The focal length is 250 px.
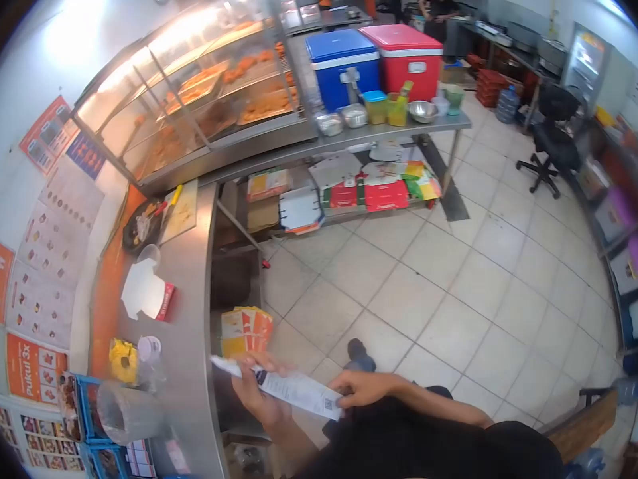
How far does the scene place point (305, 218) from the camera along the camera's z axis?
1.757 meters

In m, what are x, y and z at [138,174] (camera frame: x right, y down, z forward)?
(-1.103, -0.406, 1.163)

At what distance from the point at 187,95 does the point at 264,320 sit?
1412 millimetres

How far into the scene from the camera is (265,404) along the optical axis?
26.7cm

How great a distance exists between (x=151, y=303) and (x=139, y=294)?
0.270ft

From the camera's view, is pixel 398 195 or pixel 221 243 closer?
pixel 398 195

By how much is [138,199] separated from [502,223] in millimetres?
2632

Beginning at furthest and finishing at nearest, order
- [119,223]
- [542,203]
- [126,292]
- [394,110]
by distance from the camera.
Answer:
[542,203], [119,223], [394,110], [126,292]

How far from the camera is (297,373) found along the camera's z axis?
4.557ft

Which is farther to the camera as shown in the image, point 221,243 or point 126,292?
point 221,243

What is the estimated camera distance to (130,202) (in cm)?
119.0

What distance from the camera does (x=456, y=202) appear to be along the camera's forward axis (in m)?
1.784

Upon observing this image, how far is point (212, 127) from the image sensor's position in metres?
1.119

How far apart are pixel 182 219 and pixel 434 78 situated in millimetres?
1534

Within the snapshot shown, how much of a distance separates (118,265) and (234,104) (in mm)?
1108

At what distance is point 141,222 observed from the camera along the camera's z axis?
111.9cm

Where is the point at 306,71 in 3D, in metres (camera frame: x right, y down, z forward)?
(-0.093, -1.062, 1.291)

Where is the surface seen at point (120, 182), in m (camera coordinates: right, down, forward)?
(-1.327, -0.391, 1.204)

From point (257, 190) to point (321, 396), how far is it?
5.824ft

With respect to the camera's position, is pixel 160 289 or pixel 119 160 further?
pixel 119 160

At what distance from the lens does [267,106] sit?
1.065 meters

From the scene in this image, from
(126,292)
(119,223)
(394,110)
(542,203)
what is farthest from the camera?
(542,203)

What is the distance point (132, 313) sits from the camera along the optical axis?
0.829 meters
